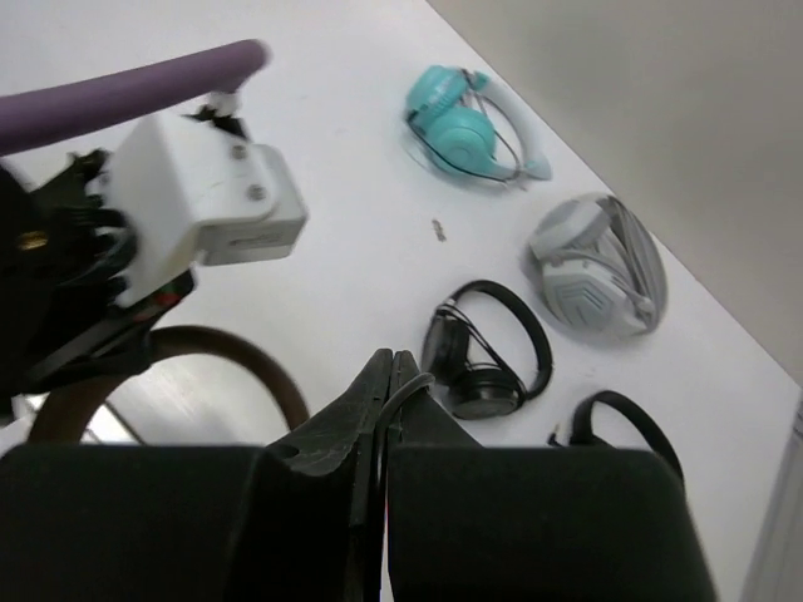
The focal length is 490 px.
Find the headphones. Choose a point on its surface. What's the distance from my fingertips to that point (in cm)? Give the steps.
Where the fingertips would meet: at (393, 360), depth ~ 14.9 cm
Headphones: at (483, 389), depth ~ 47.1 cm
Forward = object depth - fingertip depth = 47.1 - 14.9 = 32.2 cm
Right of the fingertips ~ 7.4 cm
Down from the fingertips ~ 6.9 cm
Distance = sqrt(forward**2 + right**2 + down**2) = sqrt(32.2**2 + 7.4**2 + 6.9**2) = 33.8 cm
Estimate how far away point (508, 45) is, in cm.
74.1
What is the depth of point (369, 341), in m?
0.514
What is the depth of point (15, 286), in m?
0.167
